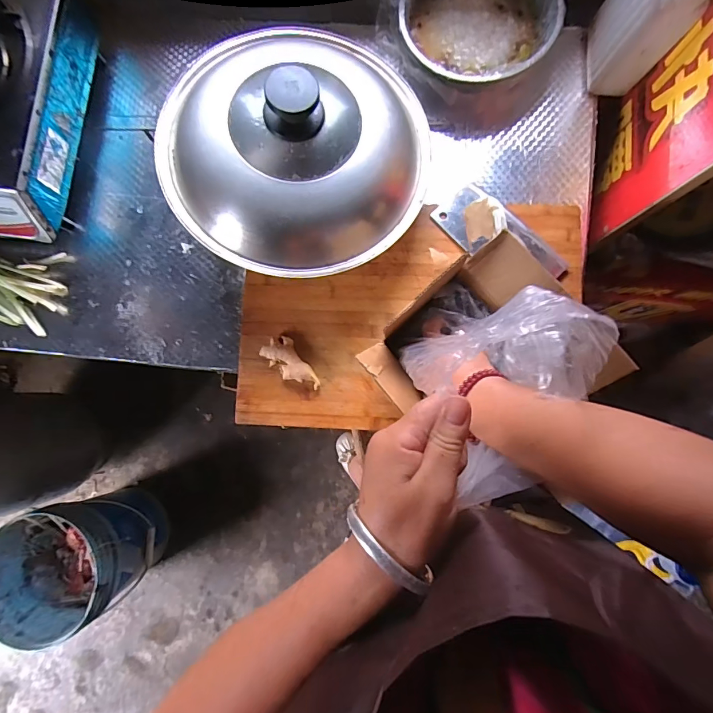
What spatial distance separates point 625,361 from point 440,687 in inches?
14.40

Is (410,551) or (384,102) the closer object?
(410,551)

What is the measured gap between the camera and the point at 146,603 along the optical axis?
4.038 ft

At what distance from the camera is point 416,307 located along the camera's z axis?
0.434 metres

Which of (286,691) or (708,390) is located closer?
(286,691)

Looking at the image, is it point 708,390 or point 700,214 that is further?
point 708,390

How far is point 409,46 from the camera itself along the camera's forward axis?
57.5 cm

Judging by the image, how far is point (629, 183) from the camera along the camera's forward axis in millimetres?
591

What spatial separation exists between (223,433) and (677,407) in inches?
51.69

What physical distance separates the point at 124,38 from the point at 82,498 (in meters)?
1.226

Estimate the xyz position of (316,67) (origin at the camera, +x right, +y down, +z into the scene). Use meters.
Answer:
(-0.048, -0.348, 0.491)

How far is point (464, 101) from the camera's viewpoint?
614 millimetres

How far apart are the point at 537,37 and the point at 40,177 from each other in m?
0.729

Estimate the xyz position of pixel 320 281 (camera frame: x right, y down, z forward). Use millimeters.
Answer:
(-52, -109, 590)

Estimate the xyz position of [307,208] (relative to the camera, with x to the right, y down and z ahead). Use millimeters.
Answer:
(-56, -168, 462)

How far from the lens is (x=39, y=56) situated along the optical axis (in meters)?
0.551

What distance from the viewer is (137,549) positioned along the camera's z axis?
1064 millimetres

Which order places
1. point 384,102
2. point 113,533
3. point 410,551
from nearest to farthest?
1. point 410,551
2. point 384,102
3. point 113,533

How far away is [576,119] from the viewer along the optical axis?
606mm

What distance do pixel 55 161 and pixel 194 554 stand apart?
1.114m

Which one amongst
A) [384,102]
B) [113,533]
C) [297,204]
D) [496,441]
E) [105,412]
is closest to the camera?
[496,441]

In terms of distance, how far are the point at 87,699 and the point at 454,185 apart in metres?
1.672

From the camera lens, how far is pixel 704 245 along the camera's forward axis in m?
0.647
